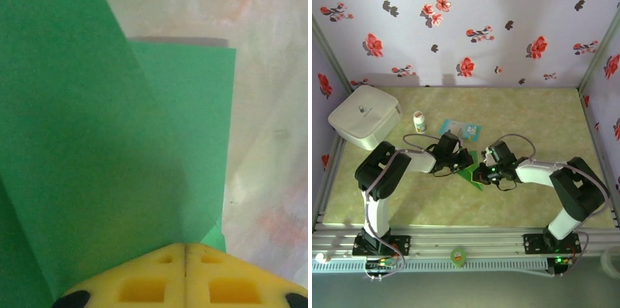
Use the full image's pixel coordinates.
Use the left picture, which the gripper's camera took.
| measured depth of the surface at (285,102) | 12 centimeters |
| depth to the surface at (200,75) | 9 centimeters |
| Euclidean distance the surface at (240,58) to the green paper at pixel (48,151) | 7 centimeters |
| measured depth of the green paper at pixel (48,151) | 6 centimeters |
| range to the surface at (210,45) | 9 centimeters |
